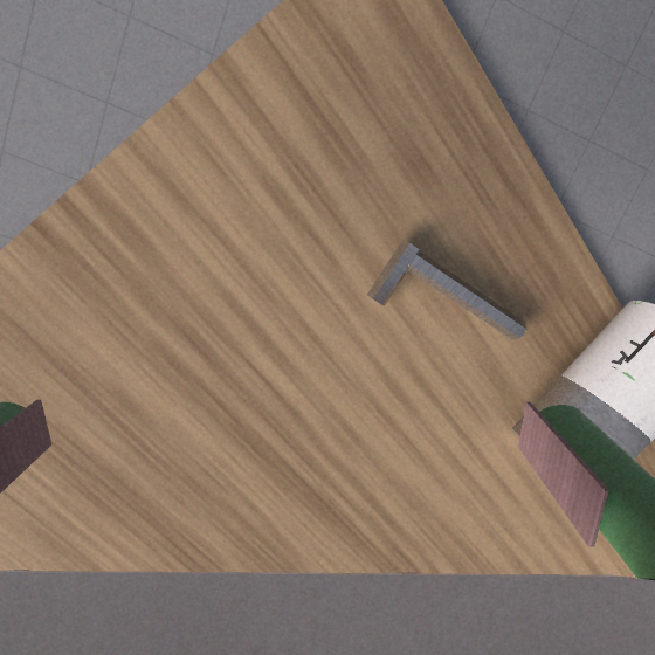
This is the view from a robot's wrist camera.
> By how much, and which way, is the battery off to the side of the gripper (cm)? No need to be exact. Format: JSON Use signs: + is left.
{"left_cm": -10}
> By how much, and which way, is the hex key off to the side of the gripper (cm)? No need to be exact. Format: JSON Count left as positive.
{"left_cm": -5}
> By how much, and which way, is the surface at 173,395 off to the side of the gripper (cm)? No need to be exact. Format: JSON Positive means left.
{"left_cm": 5}
